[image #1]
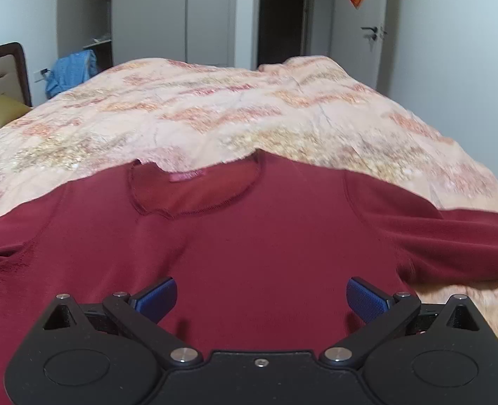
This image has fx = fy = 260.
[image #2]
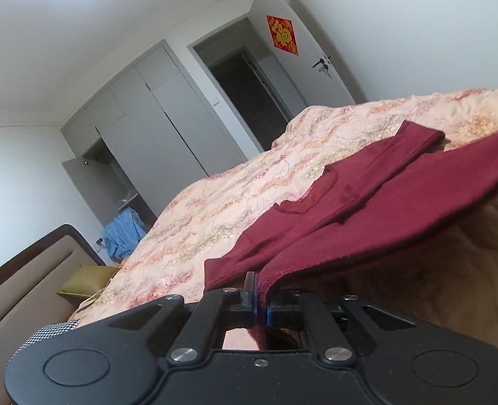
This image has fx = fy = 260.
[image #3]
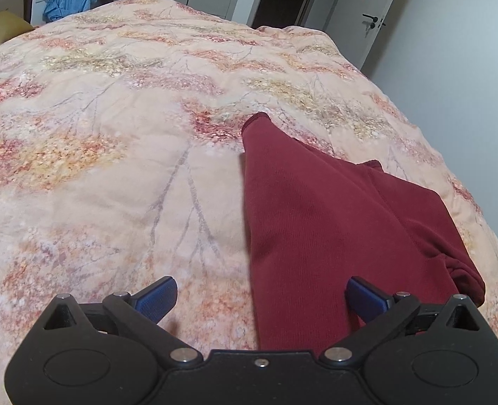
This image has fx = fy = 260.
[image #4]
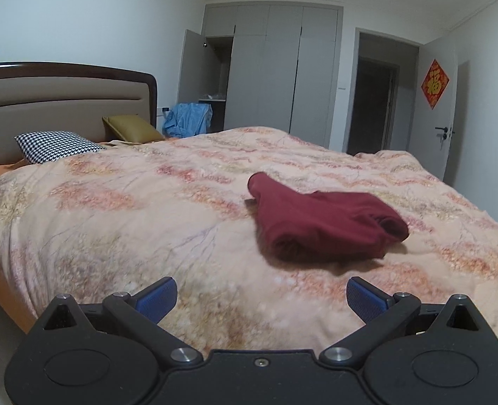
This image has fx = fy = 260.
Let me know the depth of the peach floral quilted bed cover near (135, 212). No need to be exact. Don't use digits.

four hundred fifty-four millimetres

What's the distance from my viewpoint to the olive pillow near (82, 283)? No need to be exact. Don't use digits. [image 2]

one thousand five hundred thirty-eight millimetres

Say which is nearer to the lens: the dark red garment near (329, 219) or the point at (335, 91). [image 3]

the dark red garment near (329, 219)

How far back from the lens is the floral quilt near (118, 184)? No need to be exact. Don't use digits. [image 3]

two hundred forty-six millimetres

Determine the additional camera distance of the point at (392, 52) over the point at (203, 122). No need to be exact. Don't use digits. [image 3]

one thousand five hundred sixty-seven millimetres

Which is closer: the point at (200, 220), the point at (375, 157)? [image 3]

the point at (200, 220)

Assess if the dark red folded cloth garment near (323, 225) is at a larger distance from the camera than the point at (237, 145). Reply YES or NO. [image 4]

NO

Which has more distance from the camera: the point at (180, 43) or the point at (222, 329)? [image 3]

the point at (180, 43)

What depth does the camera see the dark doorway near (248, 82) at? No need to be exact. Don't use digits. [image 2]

four thousand five hundred four millimetres

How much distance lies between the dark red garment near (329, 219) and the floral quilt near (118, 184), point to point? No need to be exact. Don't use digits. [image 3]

two hundred four millimetres

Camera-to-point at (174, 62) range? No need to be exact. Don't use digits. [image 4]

two thousand seven hundred thirty millimetres

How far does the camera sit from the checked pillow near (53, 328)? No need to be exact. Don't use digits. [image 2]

nine hundred sixteen millimetres

